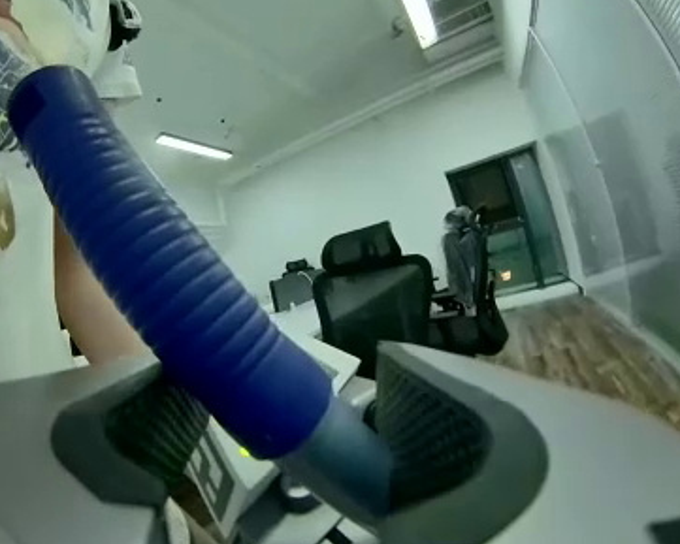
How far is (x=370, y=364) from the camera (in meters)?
1.16

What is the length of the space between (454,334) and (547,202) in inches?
108.63

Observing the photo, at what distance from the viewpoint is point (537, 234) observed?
131.58 inches

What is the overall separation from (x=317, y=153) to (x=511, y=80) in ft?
9.39

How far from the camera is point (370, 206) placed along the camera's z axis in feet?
12.73

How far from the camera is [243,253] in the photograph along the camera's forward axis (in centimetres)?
495.1

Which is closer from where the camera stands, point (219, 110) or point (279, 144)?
point (219, 110)

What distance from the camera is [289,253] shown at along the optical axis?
454.4 centimetres

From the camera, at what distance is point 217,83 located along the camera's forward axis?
2817 millimetres

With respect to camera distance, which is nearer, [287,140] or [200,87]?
[200,87]

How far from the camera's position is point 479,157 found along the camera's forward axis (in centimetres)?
322.4

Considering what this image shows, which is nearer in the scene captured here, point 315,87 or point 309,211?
point 315,87

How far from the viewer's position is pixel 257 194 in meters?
4.64

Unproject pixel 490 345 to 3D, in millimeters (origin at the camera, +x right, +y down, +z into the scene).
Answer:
(849, 434, 1592)

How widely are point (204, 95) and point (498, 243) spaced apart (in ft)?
14.19

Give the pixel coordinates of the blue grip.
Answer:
(179, 288)

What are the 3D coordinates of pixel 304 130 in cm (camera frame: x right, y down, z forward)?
(-51.9, -219.9, 405.5)

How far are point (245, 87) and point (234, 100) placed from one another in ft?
0.99
